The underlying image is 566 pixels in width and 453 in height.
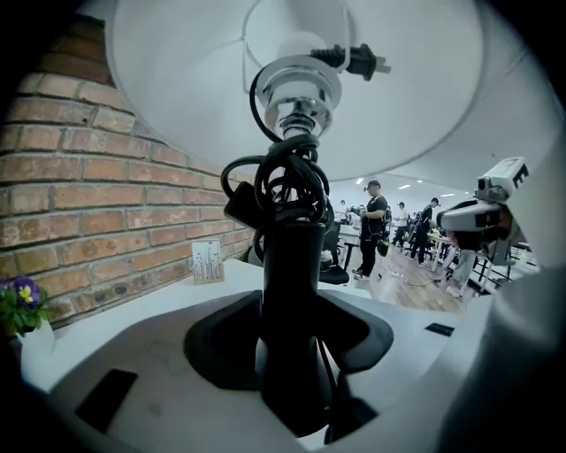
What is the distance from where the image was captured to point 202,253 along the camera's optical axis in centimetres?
38.8

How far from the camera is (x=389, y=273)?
6.737 feet

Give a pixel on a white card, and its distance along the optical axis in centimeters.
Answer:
(206, 262), 39.3 centimeters

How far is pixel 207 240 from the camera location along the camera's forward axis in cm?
40.2

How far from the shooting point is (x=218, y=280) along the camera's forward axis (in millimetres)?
405

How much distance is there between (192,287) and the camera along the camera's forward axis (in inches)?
13.66

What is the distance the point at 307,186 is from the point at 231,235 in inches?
23.26

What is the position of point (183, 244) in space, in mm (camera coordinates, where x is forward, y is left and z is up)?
(378, 336, -60)

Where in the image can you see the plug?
(354, 60)

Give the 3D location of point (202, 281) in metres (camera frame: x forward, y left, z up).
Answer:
(0.377, 0.267, -0.180)

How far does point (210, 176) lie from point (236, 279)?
1.273ft

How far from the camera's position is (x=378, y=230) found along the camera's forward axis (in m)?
1.81

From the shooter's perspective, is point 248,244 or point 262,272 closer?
point 262,272

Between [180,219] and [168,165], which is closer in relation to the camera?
[168,165]

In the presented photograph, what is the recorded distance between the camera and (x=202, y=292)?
0.33m

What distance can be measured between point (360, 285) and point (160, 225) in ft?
7.21

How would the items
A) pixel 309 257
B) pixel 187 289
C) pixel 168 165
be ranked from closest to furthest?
pixel 309 257 < pixel 168 165 < pixel 187 289

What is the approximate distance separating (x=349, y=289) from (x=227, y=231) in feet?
1.80

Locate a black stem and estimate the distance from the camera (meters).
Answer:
[291,291], 0.075 meters

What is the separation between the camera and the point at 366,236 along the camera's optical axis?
75.52 inches
